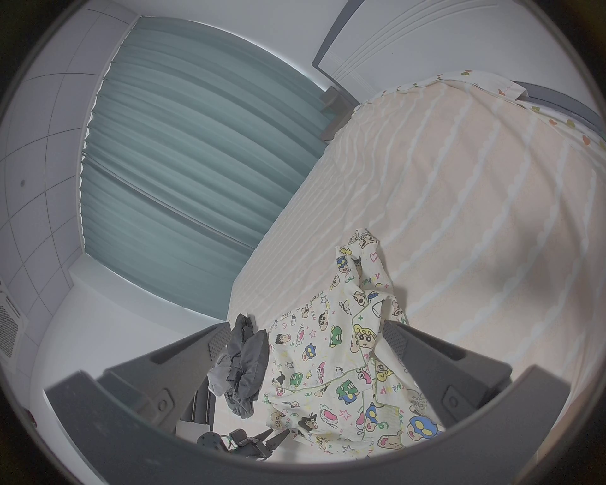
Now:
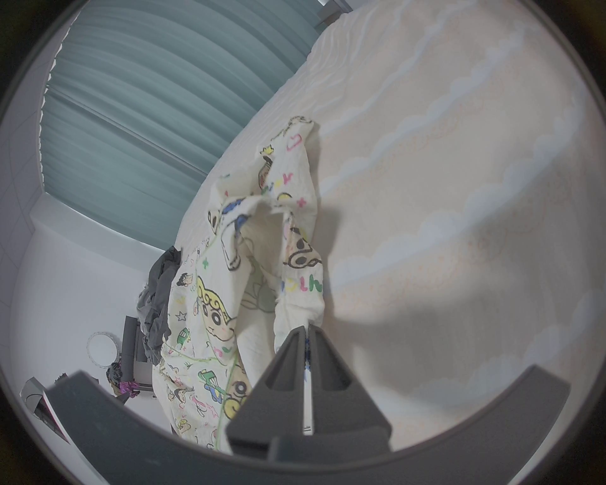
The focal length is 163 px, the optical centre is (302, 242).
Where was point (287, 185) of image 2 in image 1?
[378, 279]
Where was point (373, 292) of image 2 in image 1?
[422, 313]
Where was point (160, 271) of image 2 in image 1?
[241, 336]
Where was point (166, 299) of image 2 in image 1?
[260, 356]
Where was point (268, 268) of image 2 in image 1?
[385, 314]
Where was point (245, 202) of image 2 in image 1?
[380, 294]
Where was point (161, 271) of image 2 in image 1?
[243, 335]
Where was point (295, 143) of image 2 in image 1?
[376, 257]
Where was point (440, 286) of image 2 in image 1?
[441, 305]
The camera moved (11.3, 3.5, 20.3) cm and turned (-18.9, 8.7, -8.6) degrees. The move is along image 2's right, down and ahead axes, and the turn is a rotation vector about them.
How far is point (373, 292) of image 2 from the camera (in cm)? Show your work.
In image 1: (422, 313)
Lens distortion: too large to triangulate
Depth by eye ≈ 8.4 cm
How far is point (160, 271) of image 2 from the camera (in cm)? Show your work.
In image 1: (241, 336)
Lens distortion: too large to triangulate
Depth by eye ≈ 48.7 cm
